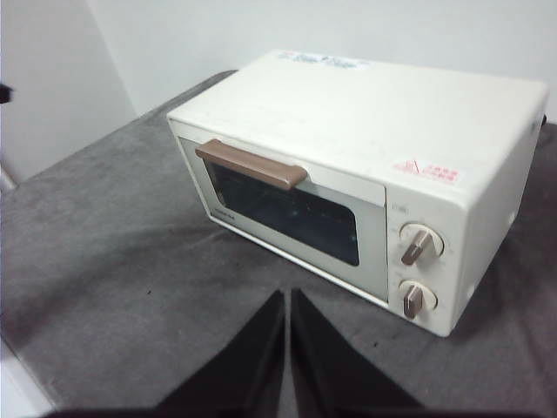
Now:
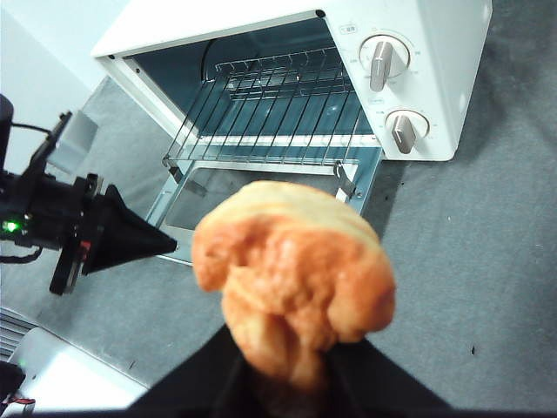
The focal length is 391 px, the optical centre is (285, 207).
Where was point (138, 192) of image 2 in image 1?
[145, 233]
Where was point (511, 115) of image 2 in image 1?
[506, 314]
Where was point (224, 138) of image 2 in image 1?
[248, 219]
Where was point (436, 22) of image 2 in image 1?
[474, 232]
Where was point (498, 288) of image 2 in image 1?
out of view
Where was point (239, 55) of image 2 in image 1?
hidden
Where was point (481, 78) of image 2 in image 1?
[489, 268]
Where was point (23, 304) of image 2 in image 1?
out of view
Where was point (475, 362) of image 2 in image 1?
out of view
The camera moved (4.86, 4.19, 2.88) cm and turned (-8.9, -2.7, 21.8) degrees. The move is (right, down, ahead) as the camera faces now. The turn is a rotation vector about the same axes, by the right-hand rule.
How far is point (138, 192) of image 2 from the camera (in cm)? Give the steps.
In image 1: (145, 233)
Lens distortion: small
Corrected for the turn = (145, 233) rotated by (8.9, 2.7, -21.8) degrees = (174, 219)
Parallax in x = 174 - 138 = 36 px
Pixels from centre = 174 - 285 = -111 px
Depth = (focal length · move right - pixels from centre · move ahead) / parallax = (391 · 4.86 - (-111) · 2.88) / 36 = (1900.26 - (-319.68)) / 36 = 2219.94 / 36 = 61.7 cm
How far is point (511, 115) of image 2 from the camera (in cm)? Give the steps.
In image 1: (506, 314)
Lens distortion: small
Corrected for the turn = (506, 314) rotated by (8.9, 2.7, -21.8) degrees = (541, 161)
Parallax in y = 161 - 115 = 46 px
Pixels from centre = 161 - 207 = -46 px
Depth = (focal length · move down - pixels from centre · move ahead) / parallax = (391 · 4.19 - (-46) · 2.88) / 46 = (1638.29 - (-132.48)) / 46 = 1770.77 / 46 = 38.5 cm
